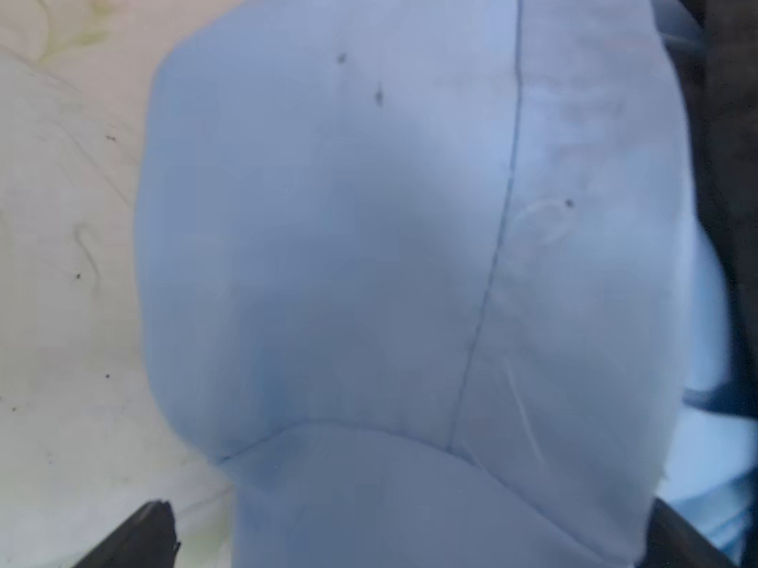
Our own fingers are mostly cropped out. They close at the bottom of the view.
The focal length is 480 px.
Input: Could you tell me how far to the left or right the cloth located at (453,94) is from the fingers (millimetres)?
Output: Right 9 mm
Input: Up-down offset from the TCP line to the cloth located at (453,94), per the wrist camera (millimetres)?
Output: Up 75 mm
